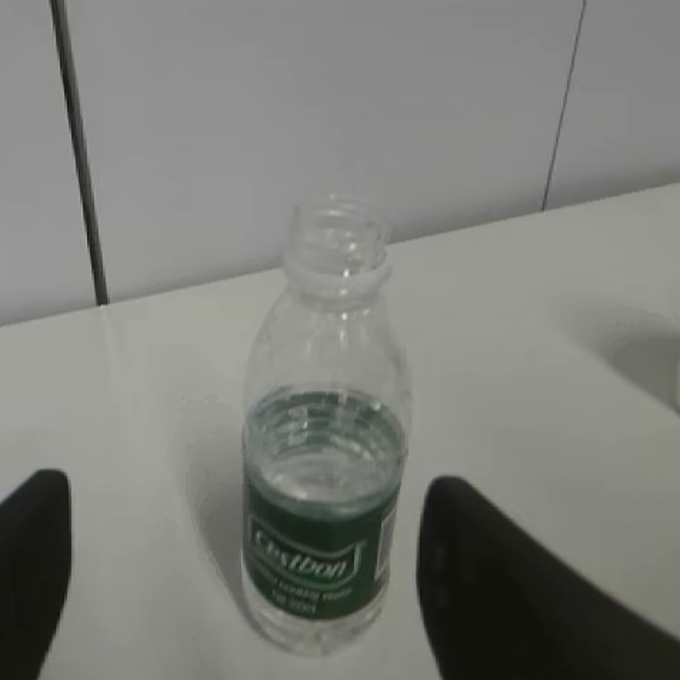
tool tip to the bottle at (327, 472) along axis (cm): 9
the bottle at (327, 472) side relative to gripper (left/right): right
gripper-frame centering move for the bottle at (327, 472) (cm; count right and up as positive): (3, -6)
